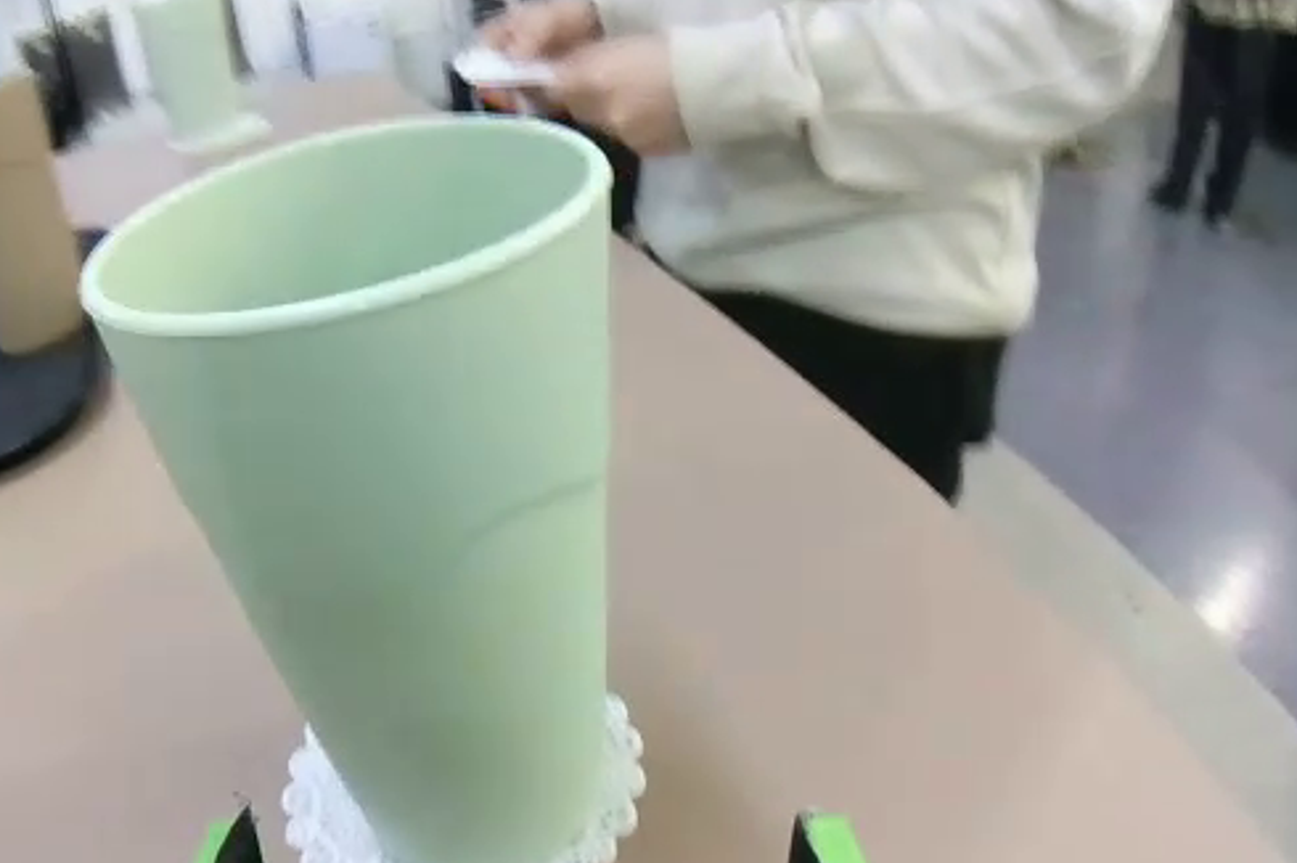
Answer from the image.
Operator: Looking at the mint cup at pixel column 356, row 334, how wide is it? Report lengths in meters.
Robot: 0.070
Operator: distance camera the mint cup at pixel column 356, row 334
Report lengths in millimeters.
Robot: 114
